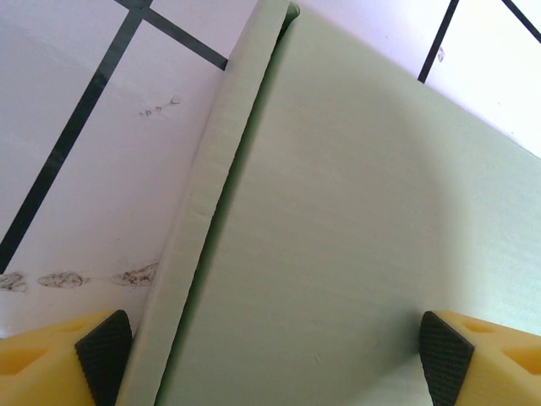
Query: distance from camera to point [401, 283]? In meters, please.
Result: 0.086 m
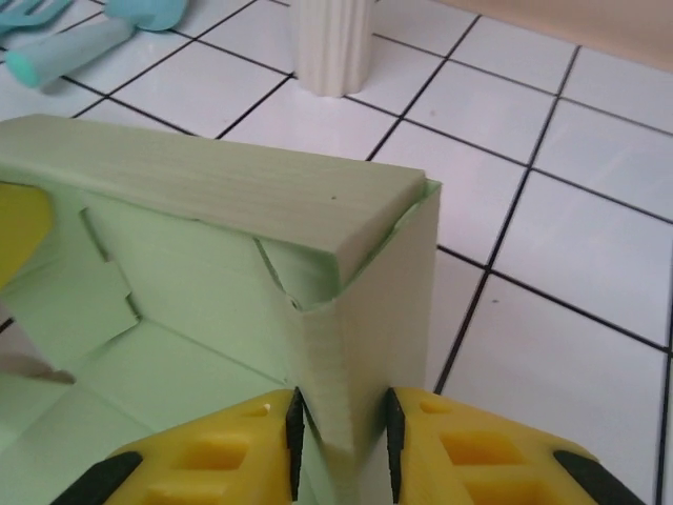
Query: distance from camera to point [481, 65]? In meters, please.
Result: 0.363 m
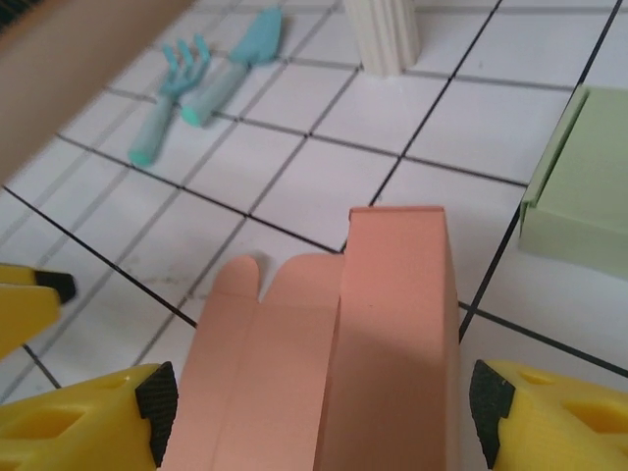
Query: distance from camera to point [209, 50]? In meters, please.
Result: 0.541 m
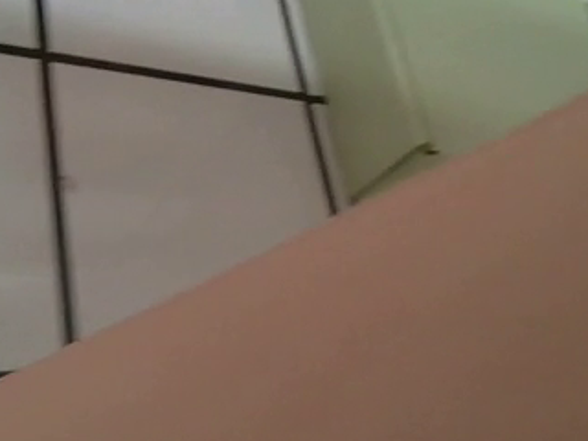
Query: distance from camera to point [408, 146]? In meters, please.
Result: 0.240 m
